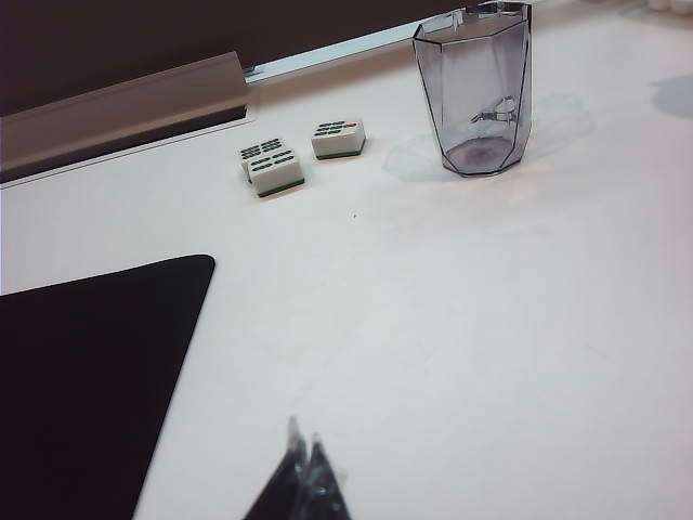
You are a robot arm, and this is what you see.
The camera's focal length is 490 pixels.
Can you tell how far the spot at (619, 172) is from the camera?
About 339 millimeters from the camera.
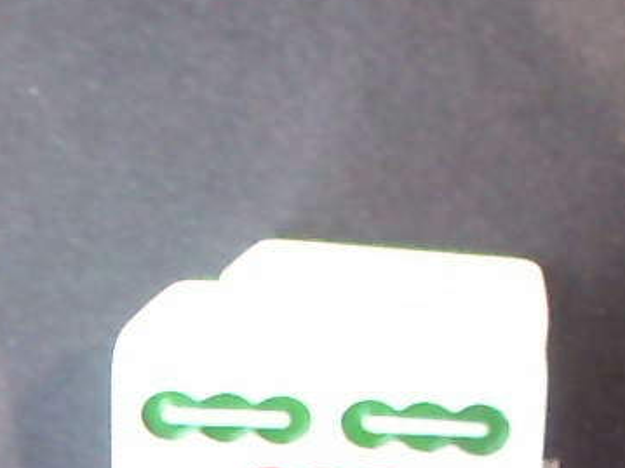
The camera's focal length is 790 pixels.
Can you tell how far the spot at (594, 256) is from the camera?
About 117 millimeters from the camera.
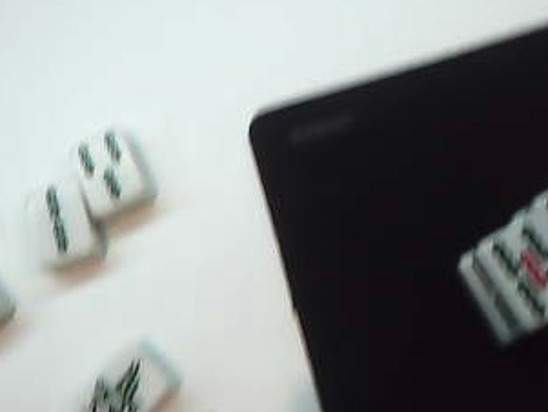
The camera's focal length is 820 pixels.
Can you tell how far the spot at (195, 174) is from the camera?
About 477 millimeters from the camera.
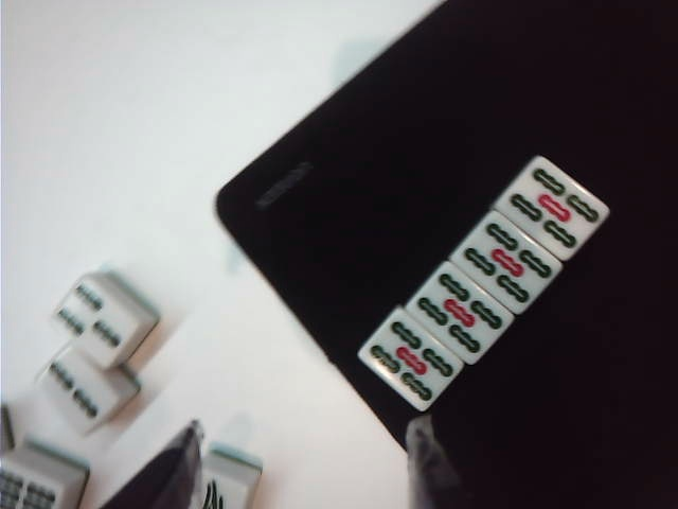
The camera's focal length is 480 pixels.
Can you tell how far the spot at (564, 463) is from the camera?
About 251 millimeters from the camera.
